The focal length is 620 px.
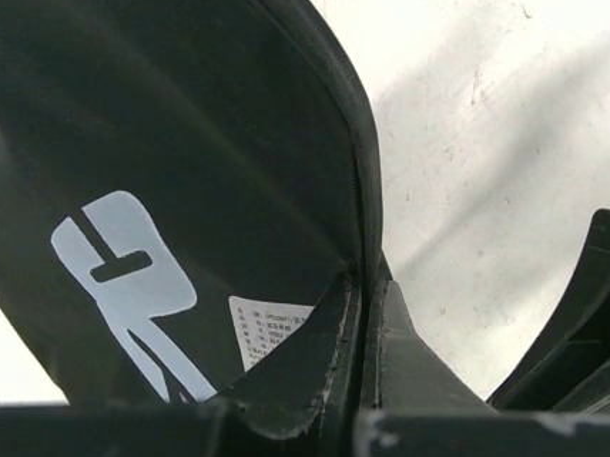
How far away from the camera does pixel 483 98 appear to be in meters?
0.365

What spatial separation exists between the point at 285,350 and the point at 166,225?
86 mm

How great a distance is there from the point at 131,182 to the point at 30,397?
197 mm

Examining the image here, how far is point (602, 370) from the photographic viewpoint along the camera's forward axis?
197 millimetres

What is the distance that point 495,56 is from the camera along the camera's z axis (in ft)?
1.190

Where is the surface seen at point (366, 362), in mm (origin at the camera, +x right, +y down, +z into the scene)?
(10, 20, 93)

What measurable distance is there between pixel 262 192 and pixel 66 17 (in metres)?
0.064

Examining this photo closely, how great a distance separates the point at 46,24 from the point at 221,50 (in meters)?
0.056

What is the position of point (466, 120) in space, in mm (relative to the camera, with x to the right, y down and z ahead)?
(99, -66, 364)

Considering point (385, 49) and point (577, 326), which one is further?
point (385, 49)

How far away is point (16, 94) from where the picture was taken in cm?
18.1

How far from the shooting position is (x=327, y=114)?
0.418 feet

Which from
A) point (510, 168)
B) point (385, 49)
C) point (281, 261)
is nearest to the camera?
point (281, 261)

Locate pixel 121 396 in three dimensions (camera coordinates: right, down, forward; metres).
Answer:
(-0.069, 0.064, 0.247)

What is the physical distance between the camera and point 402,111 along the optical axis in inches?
13.82

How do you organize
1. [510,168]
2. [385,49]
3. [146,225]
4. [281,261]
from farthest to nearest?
[510,168] > [385,49] > [146,225] > [281,261]

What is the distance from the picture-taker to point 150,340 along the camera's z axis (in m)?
0.212

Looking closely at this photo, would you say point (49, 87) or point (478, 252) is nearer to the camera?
point (49, 87)

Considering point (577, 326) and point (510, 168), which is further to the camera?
point (510, 168)

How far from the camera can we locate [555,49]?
37.4 centimetres

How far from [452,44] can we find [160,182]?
24.3 centimetres

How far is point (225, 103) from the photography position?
0.141 metres

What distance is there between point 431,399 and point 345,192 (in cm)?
6.5
